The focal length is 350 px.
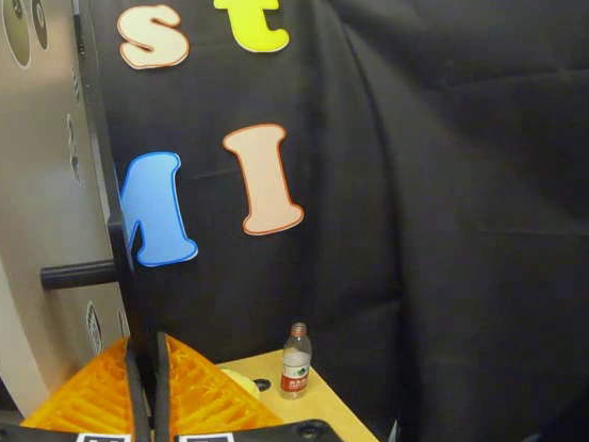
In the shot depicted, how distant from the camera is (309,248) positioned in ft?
3.192

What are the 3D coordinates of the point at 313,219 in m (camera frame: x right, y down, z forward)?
(0.054, -0.003, 0.969)

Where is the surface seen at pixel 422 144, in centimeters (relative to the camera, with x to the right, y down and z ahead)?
(34.9, -21.1, 85.5)

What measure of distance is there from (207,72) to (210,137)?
0.204 meters

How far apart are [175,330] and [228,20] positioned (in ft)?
3.275

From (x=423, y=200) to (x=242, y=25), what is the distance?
73.0cm

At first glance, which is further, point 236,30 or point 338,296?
point 338,296

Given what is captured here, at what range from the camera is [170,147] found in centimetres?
80.3

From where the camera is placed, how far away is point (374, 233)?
989 millimetres

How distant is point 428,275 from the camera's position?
0.911 m

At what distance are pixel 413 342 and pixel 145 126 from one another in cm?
102.7

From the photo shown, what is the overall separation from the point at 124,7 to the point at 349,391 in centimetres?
152.5

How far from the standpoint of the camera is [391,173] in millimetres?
948

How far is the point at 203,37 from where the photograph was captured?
2.643 feet

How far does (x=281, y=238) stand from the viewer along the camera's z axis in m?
0.942

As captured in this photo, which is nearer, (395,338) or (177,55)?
(177,55)

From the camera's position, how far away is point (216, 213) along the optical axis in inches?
34.16

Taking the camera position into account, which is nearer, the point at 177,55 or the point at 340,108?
the point at 177,55

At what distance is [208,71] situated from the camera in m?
0.820

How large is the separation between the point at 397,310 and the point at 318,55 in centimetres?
88.6

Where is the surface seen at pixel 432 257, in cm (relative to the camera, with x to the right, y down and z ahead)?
(38.6, 11.1, 89.5)
